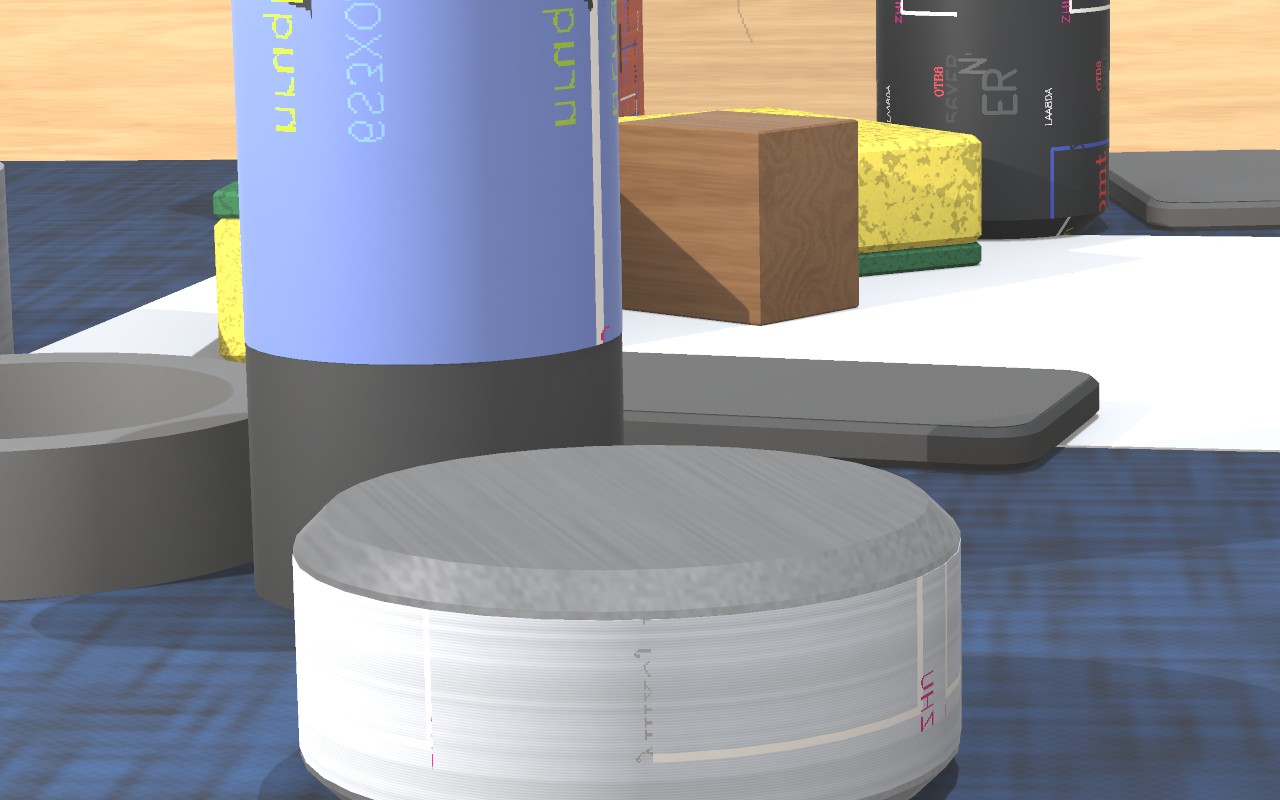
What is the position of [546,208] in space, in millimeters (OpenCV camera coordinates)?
(-14, -29, 510)

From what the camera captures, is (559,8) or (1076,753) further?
(559,8)

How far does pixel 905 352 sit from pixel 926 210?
0.13 meters

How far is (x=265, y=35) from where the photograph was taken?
1.672ft

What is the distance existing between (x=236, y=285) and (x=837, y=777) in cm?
37.4

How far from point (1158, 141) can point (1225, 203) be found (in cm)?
27.0

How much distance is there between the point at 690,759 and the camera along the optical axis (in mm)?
393

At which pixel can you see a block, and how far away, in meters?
[739,216], 0.793 meters

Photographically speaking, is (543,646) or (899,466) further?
(899,466)

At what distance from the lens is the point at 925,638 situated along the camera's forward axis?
410mm

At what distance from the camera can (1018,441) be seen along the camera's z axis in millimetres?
618

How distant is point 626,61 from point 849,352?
0.849 ft

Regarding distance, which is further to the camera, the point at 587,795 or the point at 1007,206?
the point at 1007,206

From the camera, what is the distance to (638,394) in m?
0.66

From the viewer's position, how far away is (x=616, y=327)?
1.739 ft

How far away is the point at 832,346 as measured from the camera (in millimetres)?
764

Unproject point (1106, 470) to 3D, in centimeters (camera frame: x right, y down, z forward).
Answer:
(8.6, 1.3, 62.1)

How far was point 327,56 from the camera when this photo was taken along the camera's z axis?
0.50 metres
